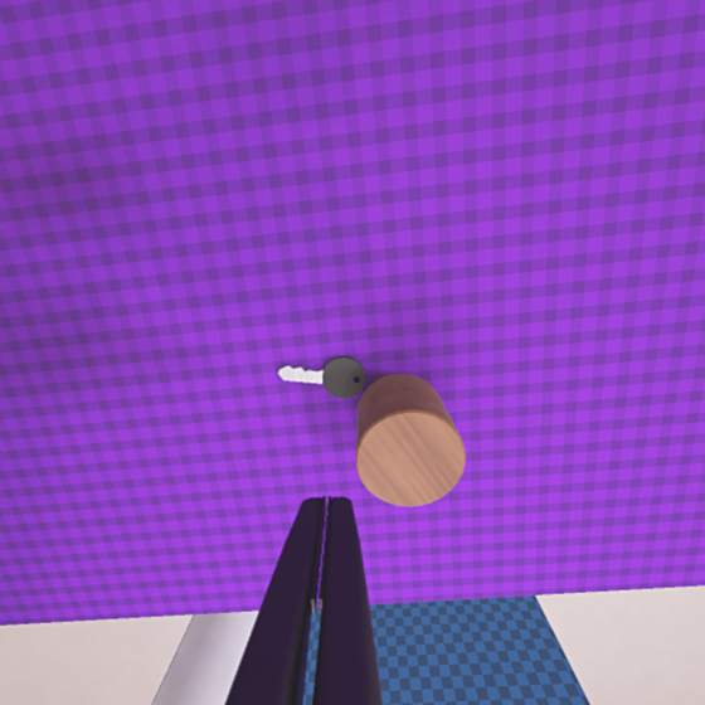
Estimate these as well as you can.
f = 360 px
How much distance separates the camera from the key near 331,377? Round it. Depth: 21 cm.
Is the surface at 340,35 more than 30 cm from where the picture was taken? No.
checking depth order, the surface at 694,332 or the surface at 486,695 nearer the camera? The surface at 694,332 sits closer.
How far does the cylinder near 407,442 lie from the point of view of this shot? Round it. I'd estimate 16 cm.
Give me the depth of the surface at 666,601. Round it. 112 cm.
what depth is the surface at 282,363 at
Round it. 21 cm from the camera.
